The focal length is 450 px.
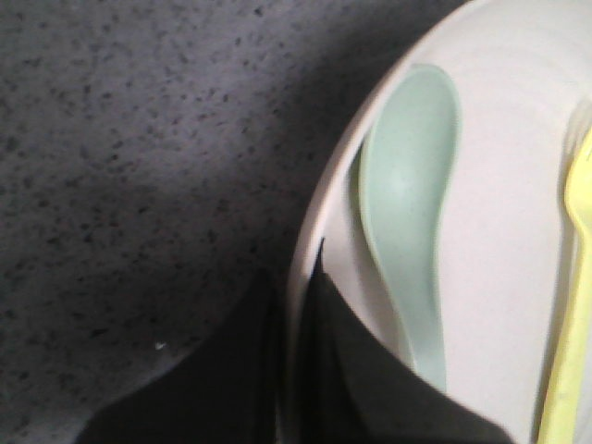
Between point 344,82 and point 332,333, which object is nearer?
point 332,333

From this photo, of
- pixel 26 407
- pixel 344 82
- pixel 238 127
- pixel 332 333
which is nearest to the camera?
pixel 332 333

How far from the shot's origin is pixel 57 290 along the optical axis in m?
0.127

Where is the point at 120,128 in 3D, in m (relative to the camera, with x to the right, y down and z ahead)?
(-0.052, -0.022, 0.135)

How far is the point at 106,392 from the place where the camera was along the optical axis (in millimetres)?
134

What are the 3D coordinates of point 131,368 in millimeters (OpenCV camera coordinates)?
(-50, 50, 138)

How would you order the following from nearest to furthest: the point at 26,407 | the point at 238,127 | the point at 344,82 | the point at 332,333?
the point at 332,333, the point at 26,407, the point at 238,127, the point at 344,82

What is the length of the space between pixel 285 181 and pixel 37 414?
0.330 feet

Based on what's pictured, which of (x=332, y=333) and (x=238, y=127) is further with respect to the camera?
(x=238, y=127)

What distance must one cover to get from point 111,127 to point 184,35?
0.037m

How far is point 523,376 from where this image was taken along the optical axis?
0.651ft

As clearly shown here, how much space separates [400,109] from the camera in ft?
0.475

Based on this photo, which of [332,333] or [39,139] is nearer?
[332,333]

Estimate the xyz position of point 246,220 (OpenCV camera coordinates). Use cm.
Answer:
(-1.7, 0.7, 15.4)

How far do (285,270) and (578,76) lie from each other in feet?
0.475

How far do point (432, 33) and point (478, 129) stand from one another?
0.143 ft

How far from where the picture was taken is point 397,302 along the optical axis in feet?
0.518

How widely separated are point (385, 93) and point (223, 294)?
0.269 ft

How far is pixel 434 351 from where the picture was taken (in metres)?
0.168

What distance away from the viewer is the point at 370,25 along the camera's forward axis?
178mm

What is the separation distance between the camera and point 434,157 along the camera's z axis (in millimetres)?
157

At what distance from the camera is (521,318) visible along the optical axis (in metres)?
0.195

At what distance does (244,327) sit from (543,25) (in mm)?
160
